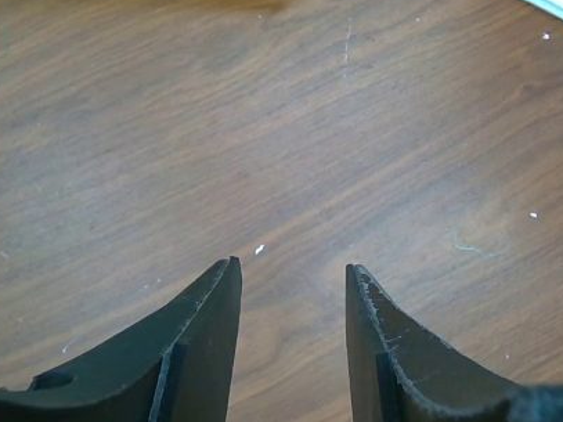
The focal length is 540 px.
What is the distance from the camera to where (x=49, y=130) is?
380mm

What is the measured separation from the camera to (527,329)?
16.28 inches

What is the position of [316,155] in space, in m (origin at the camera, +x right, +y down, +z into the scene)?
(0.026, -0.041, 0.394)

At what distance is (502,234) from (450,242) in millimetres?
43

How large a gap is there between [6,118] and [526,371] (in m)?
0.43

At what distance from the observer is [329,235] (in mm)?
398

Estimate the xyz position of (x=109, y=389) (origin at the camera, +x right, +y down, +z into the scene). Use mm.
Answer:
(-20, 21, 66)

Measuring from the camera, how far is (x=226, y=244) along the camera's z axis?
39.3cm

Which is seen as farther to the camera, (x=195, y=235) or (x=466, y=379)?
(x=195, y=235)

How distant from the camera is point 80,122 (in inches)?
15.02

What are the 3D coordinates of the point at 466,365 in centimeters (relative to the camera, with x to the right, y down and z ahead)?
(2.7, 2.3, 7.8)

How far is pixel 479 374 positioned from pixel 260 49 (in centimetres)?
34.6

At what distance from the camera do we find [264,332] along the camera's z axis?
39.8 cm

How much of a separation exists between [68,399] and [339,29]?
1.216 feet

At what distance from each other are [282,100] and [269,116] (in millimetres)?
16

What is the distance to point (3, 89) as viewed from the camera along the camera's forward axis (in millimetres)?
377

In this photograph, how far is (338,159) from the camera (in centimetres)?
39.6

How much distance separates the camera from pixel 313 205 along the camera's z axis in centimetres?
39.6

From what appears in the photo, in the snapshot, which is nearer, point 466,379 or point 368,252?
point 466,379

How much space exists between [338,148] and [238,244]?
100mm
